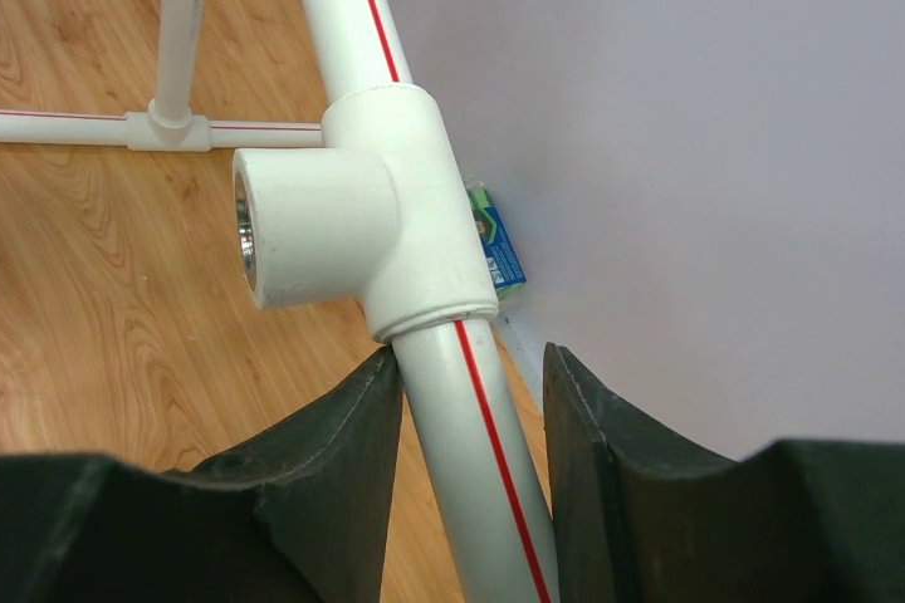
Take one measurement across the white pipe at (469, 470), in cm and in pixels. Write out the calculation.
Real size: about 2.3 cm
Edge pixels: (432, 481), (527, 453)
Apparent size = sqrt((527 - 432)^2 + (481 - 453)^2) = 99 px
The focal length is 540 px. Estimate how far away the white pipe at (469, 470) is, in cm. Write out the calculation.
Distance from the camera = focal length * real size / apparent size = 540 * 2.3 / 99 = 12.5 cm
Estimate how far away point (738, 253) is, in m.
0.430
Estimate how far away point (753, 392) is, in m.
0.455
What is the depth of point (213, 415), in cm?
44.9
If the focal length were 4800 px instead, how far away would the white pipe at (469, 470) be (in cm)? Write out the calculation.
Distance from the camera = focal length * real size / apparent size = 4800 * 2.3 / 99 = 111.5 cm
